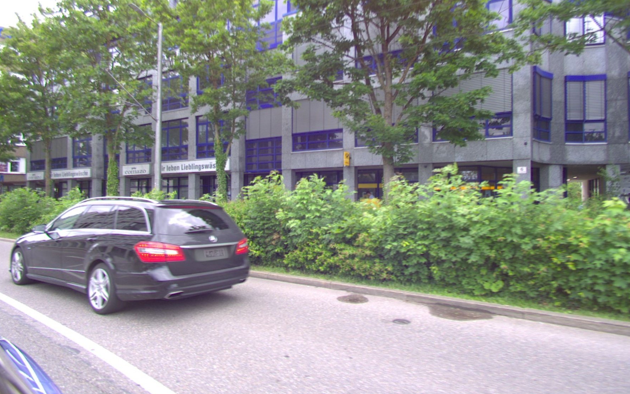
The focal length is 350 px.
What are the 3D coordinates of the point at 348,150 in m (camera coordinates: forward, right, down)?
(17.75, 1.65, -2.26)

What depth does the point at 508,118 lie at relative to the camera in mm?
14506

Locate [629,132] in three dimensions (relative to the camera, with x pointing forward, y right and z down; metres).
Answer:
(15.47, 13.58, -2.70)

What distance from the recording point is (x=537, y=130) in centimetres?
1613

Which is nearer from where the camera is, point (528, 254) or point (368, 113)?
point (528, 254)

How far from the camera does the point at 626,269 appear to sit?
14.0ft

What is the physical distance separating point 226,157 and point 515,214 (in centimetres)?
1345

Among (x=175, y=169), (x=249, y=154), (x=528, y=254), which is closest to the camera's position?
(x=528, y=254)

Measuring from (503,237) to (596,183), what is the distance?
99.0 feet

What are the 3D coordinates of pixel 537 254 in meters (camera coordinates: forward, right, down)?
(4.76, 2.95, 0.74)

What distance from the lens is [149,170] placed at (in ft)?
81.9

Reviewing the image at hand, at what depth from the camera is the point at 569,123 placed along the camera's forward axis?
16.1 meters

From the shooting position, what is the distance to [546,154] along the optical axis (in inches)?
613

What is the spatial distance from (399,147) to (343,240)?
642 centimetres

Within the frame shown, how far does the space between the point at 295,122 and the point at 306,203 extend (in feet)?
42.8

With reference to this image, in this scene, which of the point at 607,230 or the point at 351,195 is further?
the point at 351,195

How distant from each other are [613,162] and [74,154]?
37.1 m

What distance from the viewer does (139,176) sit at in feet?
86.0

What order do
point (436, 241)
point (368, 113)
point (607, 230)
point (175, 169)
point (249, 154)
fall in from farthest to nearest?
point (175, 169)
point (249, 154)
point (368, 113)
point (436, 241)
point (607, 230)

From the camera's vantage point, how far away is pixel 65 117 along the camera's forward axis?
800 inches

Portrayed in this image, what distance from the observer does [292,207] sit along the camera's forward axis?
7758 millimetres

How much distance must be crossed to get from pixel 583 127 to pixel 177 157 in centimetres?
2284

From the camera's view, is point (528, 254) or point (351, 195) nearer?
point (528, 254)
